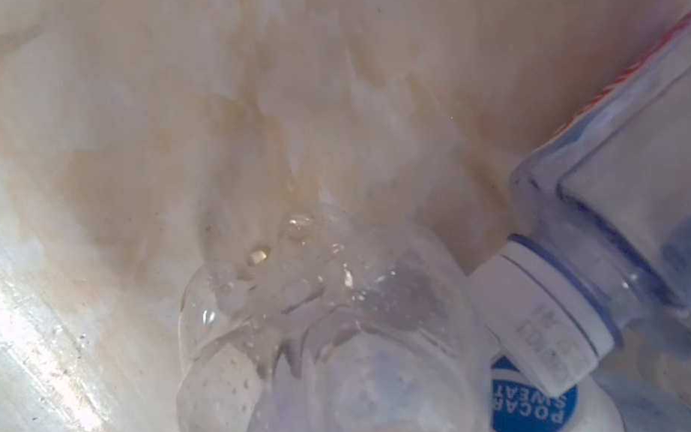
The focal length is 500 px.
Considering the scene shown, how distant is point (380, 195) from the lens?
5.35 inches

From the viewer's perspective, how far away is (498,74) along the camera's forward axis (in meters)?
0.135

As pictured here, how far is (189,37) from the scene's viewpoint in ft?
0.340

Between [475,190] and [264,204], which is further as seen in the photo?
[475,190]

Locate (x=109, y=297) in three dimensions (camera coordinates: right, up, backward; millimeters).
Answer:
(-59, -19, -118)

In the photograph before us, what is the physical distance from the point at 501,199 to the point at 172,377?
4.08 inches

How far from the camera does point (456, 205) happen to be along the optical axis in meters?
0.146

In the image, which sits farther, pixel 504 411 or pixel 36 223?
pixel 504 411

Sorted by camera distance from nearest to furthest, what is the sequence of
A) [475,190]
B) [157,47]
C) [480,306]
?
[157,47], [480,306], [475,190]

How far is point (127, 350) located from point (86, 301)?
0.056 feet

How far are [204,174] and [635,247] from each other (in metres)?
0.093

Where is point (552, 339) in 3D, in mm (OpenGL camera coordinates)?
(44, -25, -117)

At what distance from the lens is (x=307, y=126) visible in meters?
0.121

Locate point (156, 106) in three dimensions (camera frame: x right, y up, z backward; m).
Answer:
(-0.042, 0.023, -0.106)

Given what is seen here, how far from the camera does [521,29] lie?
13.3 centimetres

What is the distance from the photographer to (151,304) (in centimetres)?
12.3

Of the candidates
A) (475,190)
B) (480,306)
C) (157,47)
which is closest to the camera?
(157,47)

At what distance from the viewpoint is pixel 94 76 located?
99 millimetres

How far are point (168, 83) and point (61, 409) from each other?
0.282ft

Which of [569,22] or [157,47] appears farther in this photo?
[569,22]

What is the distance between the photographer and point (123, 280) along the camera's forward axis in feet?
0.387

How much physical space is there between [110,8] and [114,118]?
2.1 centimetres

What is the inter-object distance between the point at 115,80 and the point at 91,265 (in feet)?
0.137
